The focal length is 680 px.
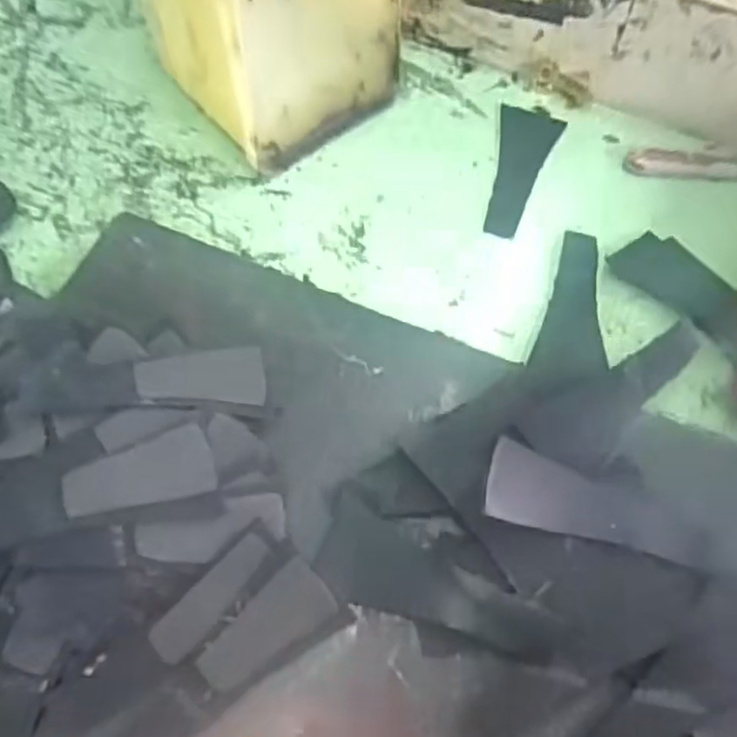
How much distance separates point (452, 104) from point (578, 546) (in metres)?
0.293

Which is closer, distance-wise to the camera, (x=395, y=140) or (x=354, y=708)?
(x=354, y=708)

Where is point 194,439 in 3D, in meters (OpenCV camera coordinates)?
(-0.071, 0.029, 0.278)

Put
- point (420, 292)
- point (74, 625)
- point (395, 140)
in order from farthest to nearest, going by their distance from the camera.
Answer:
point (395, 140)
point (420, 292)
point (74, 625)

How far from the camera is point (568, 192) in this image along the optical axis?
411 millimetres

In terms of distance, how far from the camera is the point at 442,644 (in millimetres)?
274

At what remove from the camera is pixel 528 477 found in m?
0.296

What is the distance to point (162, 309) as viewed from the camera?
0.329 meters

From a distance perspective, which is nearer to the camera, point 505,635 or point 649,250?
point 505,635

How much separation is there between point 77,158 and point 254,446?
0.784 feet

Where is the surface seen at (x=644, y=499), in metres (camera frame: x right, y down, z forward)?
(0.121, 0.057, 0.300)

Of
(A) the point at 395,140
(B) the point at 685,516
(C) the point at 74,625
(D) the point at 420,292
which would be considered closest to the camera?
(C) the point at 74,625

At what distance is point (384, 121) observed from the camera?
1.421ft

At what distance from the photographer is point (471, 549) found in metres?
0.288

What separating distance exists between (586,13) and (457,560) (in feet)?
1.063

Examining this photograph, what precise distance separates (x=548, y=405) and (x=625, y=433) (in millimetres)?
37

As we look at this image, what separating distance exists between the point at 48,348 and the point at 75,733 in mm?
152

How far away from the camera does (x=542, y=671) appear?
0.874 ft

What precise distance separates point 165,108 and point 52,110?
71 millimetres

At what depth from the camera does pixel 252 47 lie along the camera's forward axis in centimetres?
34.3

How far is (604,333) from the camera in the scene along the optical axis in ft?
1.218

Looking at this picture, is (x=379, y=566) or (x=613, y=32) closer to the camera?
(x=379, y=566)

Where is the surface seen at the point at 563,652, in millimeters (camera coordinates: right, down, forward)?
(76, 111, 269)
